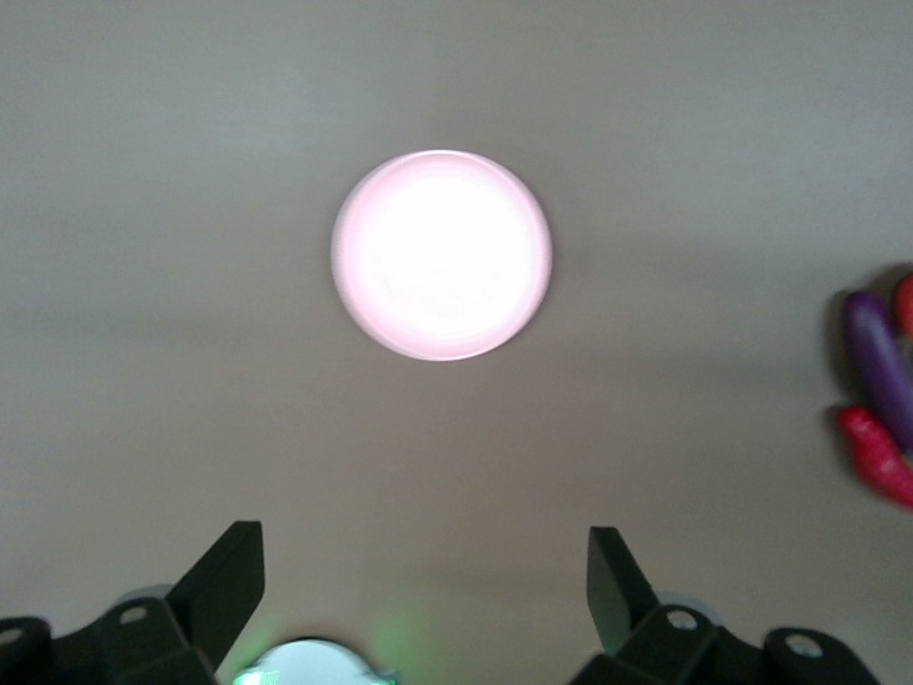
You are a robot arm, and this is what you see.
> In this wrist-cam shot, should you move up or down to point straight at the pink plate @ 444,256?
up
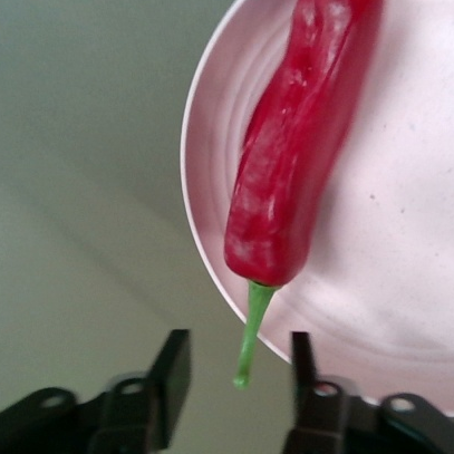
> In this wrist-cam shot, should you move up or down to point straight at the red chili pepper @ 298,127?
up
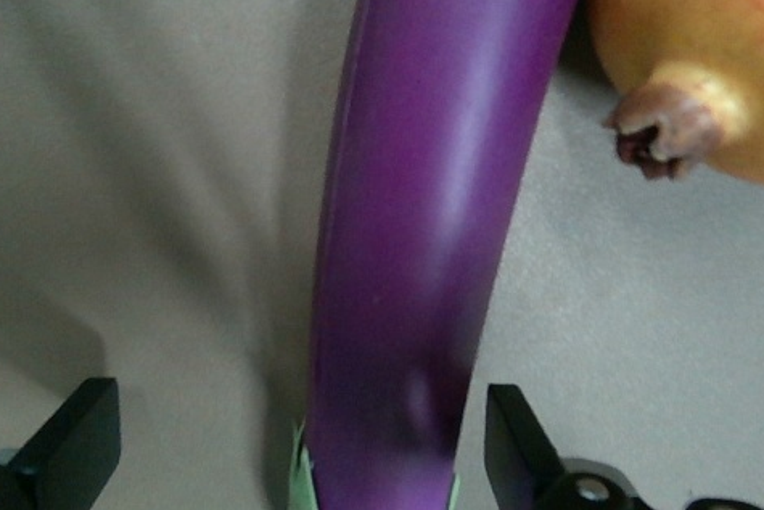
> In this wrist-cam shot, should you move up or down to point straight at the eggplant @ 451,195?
up
